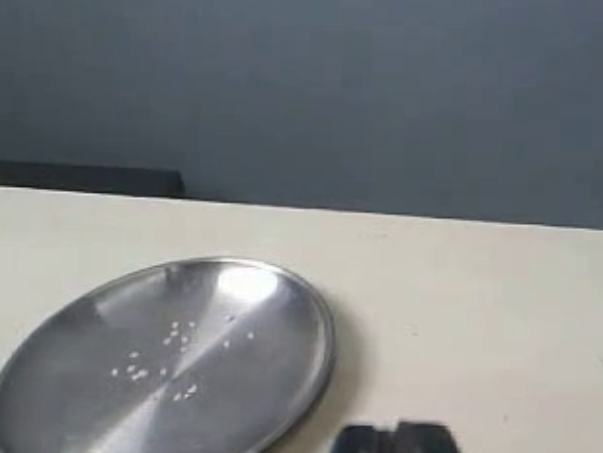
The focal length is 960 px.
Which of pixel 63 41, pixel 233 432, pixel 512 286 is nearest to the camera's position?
pixel 233 432

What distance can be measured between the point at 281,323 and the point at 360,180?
41.6 cm

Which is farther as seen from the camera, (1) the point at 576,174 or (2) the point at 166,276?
(1) the point at 576,174

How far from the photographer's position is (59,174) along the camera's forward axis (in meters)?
1.113

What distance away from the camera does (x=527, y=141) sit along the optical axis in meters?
0.886

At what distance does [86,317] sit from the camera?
63.3 cm

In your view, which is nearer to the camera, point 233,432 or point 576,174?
point 233,432

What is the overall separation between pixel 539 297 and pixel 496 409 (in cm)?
10.1

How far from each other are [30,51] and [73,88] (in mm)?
57

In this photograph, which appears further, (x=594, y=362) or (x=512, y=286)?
(x=512, y=286)

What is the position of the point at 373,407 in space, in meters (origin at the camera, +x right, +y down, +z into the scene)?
(0.041, 0.102, 0.541)

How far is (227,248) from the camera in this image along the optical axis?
2.306 ft

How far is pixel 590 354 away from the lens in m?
0.544

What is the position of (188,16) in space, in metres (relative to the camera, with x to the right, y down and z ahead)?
(-0.108, -0.203, 0.952)

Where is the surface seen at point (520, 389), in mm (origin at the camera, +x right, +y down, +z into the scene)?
(123, 92, 531)

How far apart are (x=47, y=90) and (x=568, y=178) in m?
0.569

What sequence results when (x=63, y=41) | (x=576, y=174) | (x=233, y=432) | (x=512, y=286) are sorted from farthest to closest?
1. (x=63, y=41)
2. (x=576, y=174)
3. (x=512, y=286)
4. (x=233, y=432)

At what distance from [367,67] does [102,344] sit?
409 mm

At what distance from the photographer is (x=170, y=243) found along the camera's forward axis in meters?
0.724

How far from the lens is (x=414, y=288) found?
62.6 centimetres

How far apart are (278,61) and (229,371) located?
44.0cm

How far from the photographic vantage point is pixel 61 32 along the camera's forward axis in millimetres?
1030

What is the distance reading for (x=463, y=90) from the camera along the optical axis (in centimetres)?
88.1
